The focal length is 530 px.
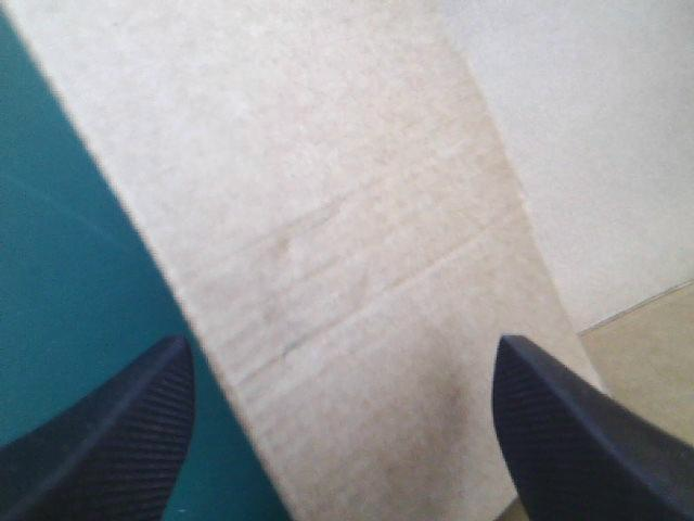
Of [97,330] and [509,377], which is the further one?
[97,330]

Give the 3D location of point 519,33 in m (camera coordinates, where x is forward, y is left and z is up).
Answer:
(0.204, -0.067, 0.076)

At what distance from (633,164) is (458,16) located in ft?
0.291

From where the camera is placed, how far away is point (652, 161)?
0.689 ft

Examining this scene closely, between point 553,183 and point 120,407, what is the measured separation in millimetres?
178

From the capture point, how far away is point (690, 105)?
0.207 m

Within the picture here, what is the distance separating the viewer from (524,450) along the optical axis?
0.103 metres

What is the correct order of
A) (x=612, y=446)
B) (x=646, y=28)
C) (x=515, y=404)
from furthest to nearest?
(x=646, y=28)
(x=515, y=404)
(x=612, y=446)

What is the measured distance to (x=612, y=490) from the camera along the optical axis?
72 mm

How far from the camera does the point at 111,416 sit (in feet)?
0.272

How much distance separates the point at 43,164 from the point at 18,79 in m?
0.032

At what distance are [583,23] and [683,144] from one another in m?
0.061

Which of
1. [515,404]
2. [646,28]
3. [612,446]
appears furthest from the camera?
[646,28]

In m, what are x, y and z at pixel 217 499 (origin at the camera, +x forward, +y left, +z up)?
(0.225, 0.052, -0.111)

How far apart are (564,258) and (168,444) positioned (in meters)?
0.166

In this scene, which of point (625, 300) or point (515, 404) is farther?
point (625, 300)

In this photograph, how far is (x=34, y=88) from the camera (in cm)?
20.4

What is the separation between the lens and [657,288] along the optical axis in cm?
21.5

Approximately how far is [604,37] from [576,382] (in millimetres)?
159

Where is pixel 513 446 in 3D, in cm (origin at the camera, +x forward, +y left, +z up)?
(10.8, -3.4, -4.2)

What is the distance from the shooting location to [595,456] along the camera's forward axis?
7.7cm

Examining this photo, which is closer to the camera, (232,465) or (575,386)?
(575,386)

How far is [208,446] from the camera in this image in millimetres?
222
